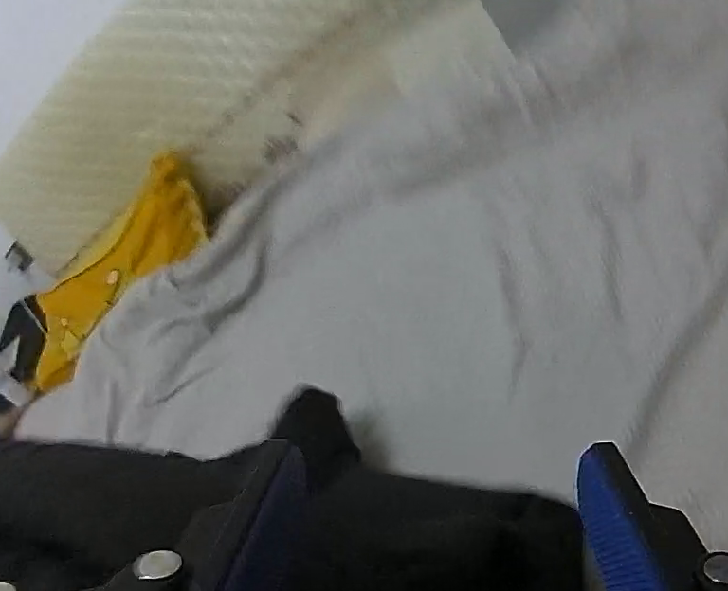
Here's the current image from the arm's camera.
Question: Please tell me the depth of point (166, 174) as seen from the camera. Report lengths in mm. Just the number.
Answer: 1181

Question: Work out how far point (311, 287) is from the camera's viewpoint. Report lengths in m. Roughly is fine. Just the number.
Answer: 0.67

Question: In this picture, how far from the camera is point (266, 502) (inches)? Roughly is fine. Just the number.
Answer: 4

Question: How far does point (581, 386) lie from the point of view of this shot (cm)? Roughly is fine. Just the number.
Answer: 33

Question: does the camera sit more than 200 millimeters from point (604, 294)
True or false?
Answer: True.

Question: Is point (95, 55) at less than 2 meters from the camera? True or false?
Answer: True.

